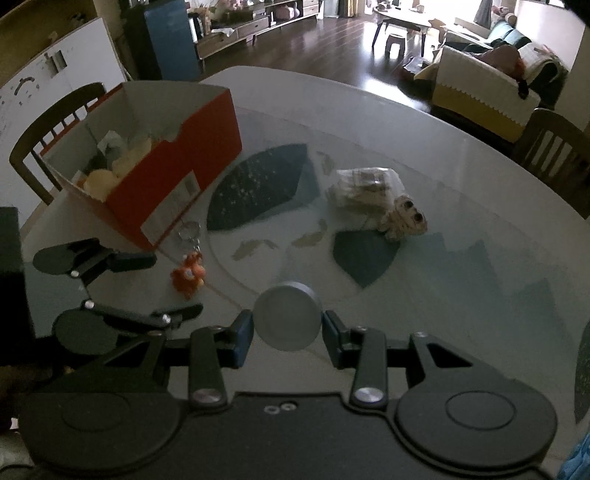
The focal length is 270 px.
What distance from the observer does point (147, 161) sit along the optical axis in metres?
0.240

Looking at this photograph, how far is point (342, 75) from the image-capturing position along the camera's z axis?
198.5cm

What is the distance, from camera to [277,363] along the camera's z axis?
0.241 metres

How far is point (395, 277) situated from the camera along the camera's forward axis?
0.278 meters

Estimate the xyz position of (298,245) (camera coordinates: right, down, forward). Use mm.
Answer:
(9, -9, 303)

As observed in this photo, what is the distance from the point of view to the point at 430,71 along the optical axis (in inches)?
52.51

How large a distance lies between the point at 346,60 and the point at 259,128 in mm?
2492

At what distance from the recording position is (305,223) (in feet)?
1.038

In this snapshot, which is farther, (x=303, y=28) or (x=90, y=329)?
(x=303, y=28)

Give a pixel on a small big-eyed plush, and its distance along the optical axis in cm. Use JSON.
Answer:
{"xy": [403, 218], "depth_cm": 28.1}

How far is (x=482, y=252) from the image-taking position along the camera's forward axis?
286 mm

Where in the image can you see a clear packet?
[364, 185]

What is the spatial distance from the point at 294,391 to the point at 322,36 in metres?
3.653

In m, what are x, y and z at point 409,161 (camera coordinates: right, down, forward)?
(0.177, -0.137, 0.365)

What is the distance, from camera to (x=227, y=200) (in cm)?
33.9

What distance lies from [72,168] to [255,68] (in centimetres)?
46.0

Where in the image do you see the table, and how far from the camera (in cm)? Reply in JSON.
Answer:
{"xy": [461, 177], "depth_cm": 34.9}

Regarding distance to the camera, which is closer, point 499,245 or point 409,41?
point 499,245

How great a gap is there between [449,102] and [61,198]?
1.942 metres

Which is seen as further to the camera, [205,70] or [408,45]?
[408,45]
